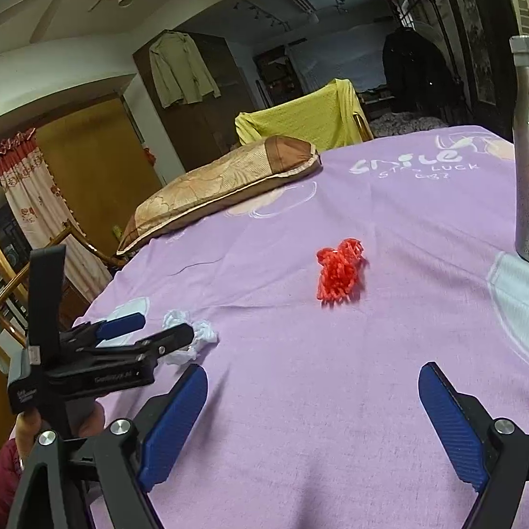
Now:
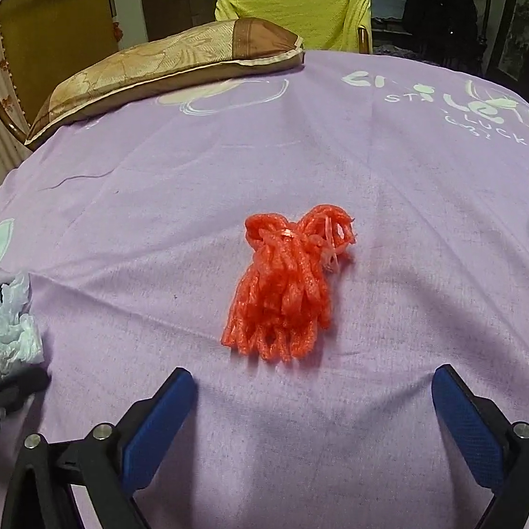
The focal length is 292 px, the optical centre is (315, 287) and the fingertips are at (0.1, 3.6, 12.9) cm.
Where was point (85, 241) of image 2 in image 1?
[225, 289]
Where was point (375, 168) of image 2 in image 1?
[374, 221]
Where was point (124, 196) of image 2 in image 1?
[241, 266]
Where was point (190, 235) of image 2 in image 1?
[290, 271]
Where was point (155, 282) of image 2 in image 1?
[278, 292]
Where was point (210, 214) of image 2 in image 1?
[298, 261]
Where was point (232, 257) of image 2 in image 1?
[314, 274]
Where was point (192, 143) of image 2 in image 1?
[272, 234]
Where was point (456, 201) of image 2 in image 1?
[419, 222]
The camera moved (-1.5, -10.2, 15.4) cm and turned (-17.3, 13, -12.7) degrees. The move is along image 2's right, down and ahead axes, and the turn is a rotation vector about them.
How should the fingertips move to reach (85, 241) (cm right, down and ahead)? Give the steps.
In image 1: (225, 289)
Lens distortion: too large to triangulate
Depth by eye ≈ 16.4 cm
Right of the camera ≈ -17.1 cm
Down from the camera ≈ -3.4 cm
From the fingertips = (right, down, depth) − fingertips = (-17.1, -3.4, 16.4) − (0.1, 3.6, 12.9) = (-17.2, -7.0, 3.5) cm
If I closed now, would that point be between the fingertips? no
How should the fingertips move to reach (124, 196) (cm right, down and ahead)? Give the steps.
In image 1: (241, 266)
Lens distortion: too large to triangulate
Depth by eye ≈ 19.1 cm
Right of the camera ≈ -15.4 cm
Down from the camera ≈ -7.4 cm
From the fingertips = (right, down, depth) − fingertips = (-15.4, -7.4, 19.1) − (0.1, 3.6, 12.9) = (-15.5, -11.0, 6.2) cm
If I closed now, would that point be between the fingertips? no
